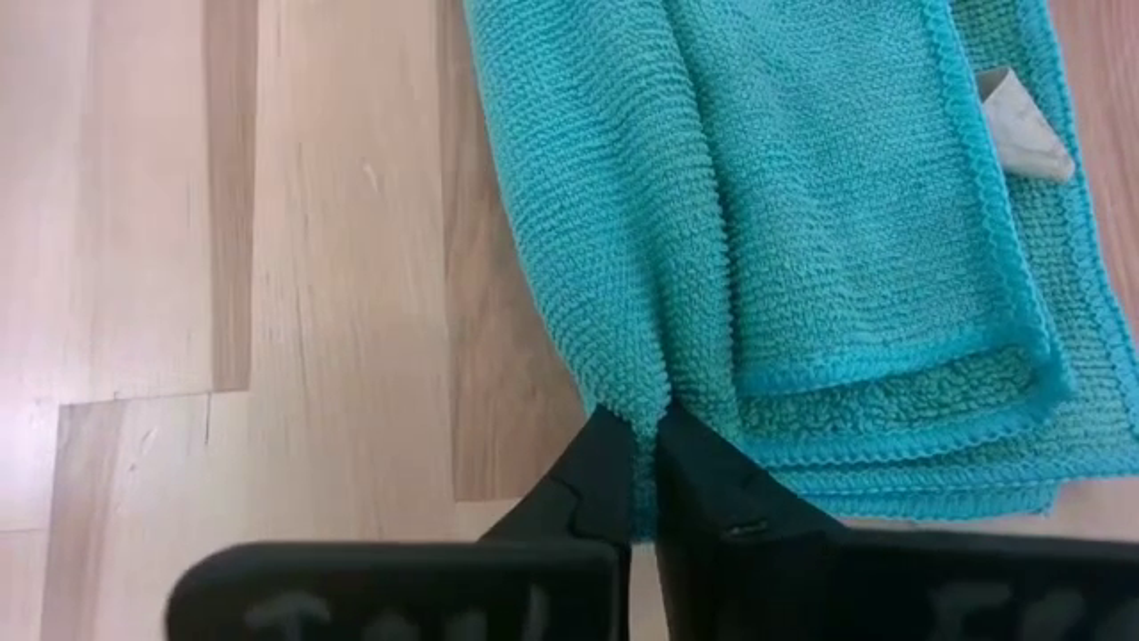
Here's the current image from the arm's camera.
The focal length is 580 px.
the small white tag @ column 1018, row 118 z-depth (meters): 0.111
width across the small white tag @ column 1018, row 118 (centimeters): 1.1
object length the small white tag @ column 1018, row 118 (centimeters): 2.4
